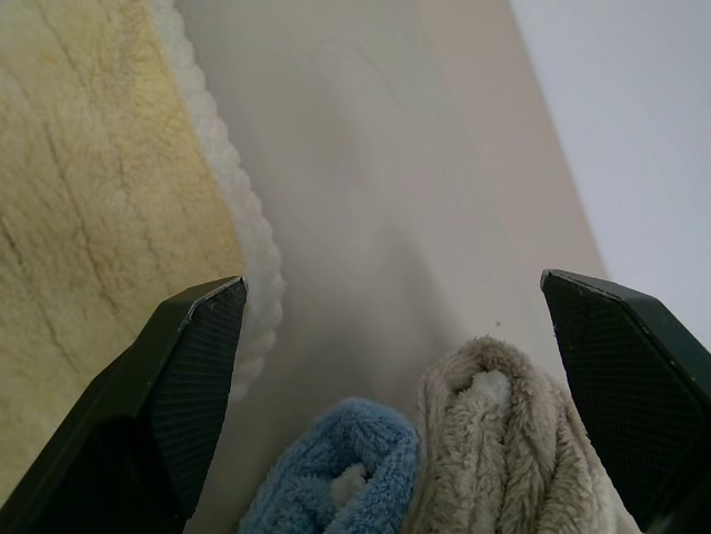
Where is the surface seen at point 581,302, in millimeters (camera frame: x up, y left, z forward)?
(-7, -46, 86)

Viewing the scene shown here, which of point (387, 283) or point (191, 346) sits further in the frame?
point (387, 283)

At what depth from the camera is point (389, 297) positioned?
6.73 inches

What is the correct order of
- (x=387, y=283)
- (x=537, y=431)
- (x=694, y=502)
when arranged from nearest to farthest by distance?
(x=694, y=502) < (x=537, y=431) < (x=387, y=283)

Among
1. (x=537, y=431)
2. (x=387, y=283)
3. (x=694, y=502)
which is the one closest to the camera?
(x=694, y=502)

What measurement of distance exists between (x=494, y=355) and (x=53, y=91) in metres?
0.114

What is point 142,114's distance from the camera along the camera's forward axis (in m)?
0.101

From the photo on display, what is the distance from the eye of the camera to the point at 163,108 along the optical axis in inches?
4.14

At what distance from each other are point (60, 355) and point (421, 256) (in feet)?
0.482

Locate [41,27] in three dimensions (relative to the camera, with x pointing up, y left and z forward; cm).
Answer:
(4.9, 6.3, 8.8)

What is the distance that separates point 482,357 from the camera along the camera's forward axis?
0.108 metres

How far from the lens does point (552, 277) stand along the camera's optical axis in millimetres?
97

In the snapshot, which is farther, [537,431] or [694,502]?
[537,431]

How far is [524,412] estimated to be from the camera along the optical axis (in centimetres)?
9.7

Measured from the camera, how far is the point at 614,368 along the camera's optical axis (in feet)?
0.245

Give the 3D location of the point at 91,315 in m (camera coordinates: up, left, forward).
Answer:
(-0.009, 0.049, 0.082)

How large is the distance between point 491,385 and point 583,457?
0.074 feet

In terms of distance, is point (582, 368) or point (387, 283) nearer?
point (582, 368)

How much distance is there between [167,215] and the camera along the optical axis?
96 millimetres

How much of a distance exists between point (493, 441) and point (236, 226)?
0.262 ft

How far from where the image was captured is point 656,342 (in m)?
0.066

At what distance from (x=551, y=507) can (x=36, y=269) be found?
0.110m

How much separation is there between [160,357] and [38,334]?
0.031 meters
